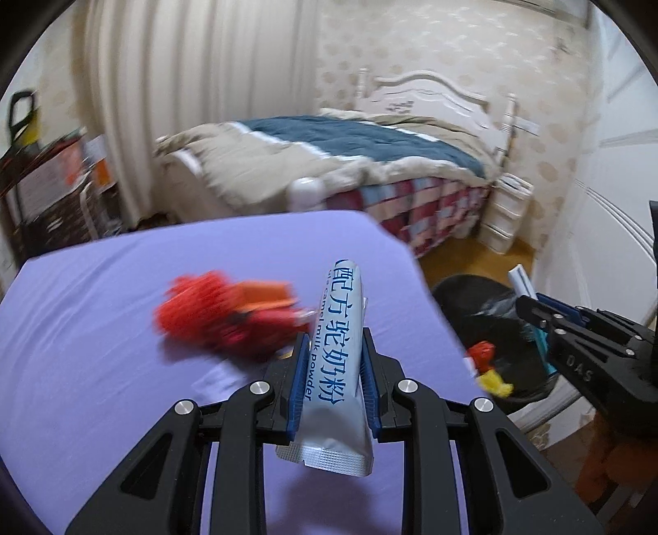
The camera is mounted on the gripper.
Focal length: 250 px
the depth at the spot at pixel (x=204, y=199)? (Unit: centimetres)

82.0 centimetres from the camera.

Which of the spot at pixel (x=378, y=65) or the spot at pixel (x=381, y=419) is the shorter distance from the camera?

The spot at pixel (x=381, y=419) is closer to the camera.

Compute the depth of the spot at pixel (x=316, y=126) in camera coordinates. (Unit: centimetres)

Maybe 112.1 centimetres.

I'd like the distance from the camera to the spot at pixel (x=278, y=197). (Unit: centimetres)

The depth is 45.2 centimetres.

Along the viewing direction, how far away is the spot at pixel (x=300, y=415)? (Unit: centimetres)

8.1 centimetres.

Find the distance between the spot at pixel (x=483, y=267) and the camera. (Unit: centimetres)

145.2 centimetres from the camera.

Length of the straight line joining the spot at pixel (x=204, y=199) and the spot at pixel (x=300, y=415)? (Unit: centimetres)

approx 93.6 centimetres

